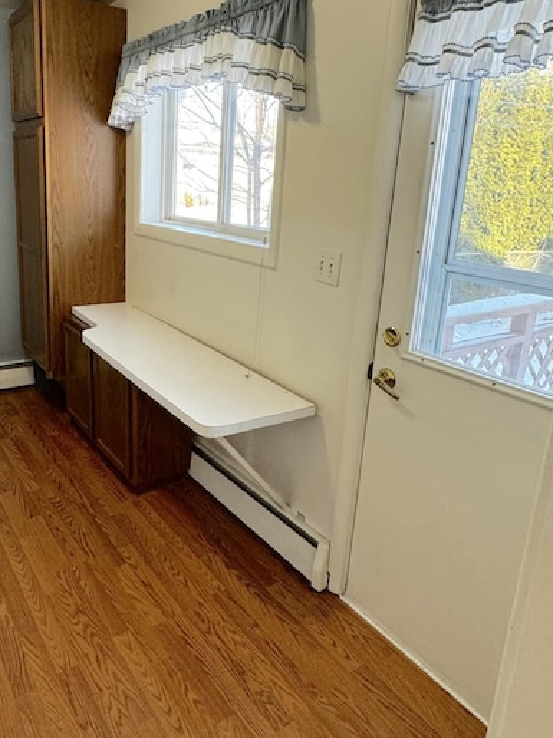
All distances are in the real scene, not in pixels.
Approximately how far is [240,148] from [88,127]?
0.96 m

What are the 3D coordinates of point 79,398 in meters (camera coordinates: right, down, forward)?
(-1.08, 0.15, 2.92)

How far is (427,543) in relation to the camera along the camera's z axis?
1755 millimetres

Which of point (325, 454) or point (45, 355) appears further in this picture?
point (45, 355)

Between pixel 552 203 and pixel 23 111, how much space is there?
271cm

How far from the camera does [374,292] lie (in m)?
1.71

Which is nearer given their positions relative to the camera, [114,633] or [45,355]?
[114,633]

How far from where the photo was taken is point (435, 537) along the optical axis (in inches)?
68.0

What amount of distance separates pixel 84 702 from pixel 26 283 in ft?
7.98

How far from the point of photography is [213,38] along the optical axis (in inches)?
77.5

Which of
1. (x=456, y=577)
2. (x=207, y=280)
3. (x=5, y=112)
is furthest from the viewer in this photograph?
(x=5, y=112)

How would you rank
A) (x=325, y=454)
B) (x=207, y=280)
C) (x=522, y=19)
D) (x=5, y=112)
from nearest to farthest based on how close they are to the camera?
(x=522, y=19) < (x=325, y=454) < (x=207, y=280) < (x=5, y=112)

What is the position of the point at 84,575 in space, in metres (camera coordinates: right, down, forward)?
(-0.72, 0.75, 2.04)

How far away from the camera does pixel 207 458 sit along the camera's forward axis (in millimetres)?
2619

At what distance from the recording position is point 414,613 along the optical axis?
1843 millimetres

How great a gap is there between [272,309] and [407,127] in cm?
82

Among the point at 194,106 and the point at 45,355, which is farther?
the point at 45,355

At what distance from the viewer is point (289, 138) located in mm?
1894

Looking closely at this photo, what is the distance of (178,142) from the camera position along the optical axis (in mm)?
2713

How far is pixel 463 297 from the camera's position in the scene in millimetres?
1557

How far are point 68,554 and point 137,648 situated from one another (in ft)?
1.74

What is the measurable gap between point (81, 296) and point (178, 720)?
2.14 metres

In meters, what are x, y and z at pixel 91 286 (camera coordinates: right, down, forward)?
(-1.07, -0.48, 3.01)
